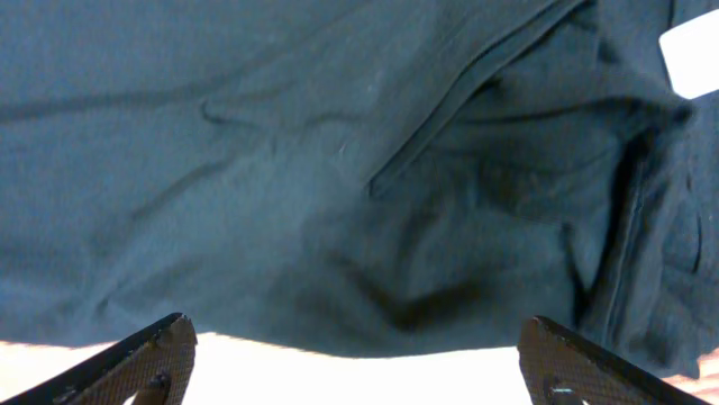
Give me the direct distance from point (x=94, y=362) to point (x=327, y=176). In mm, please. Roughly is fine. Number only. 125
How far do you reckon point (x=457, y=163) is from point (x=383, y=126) (mm)? Roughly is fine. Number only. 38
Compared with point (x=100, y=205), is point (x=457, y=163) farther from the camera? Yes or no? No.
What's the distance to point (x=383, y=126) from the camera position (mm)? Roughly is fine. Number only. 170
